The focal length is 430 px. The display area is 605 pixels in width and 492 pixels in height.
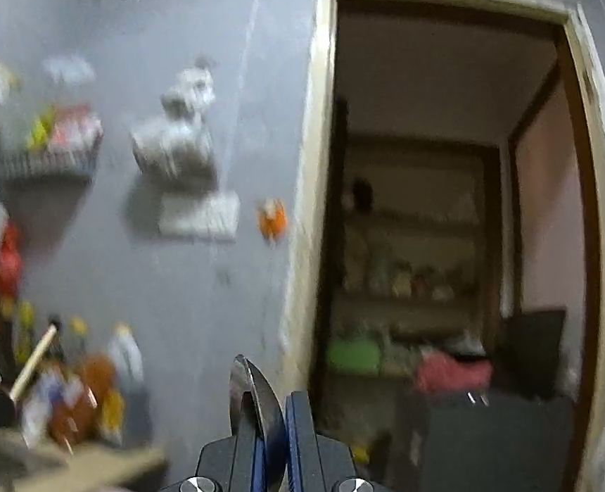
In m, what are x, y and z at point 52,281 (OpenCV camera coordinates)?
(-0.601, 0.075, 0.919)

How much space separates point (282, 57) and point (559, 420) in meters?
1.26

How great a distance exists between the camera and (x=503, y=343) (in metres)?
1.54

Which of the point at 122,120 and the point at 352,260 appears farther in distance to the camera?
the point at 352,260

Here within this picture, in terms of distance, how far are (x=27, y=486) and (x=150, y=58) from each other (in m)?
1.02

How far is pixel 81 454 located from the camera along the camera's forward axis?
0.65 metres

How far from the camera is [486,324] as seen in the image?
1939 millimetres

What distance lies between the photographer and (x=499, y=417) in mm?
1066

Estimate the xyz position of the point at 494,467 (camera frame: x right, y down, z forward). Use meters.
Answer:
(0.561, 0.607, 1.029)

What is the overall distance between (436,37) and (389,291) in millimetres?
1223

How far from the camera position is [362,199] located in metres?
2.21

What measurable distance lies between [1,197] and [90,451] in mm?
681

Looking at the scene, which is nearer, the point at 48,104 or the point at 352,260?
the point at 48,104

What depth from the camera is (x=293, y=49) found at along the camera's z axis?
0.98 meters

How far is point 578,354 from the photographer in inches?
42.68

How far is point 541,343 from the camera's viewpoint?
1.23 metres

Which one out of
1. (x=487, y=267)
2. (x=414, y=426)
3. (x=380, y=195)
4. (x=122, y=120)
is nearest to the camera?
(x=122, y=120)

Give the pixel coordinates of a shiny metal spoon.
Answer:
(249, 393)
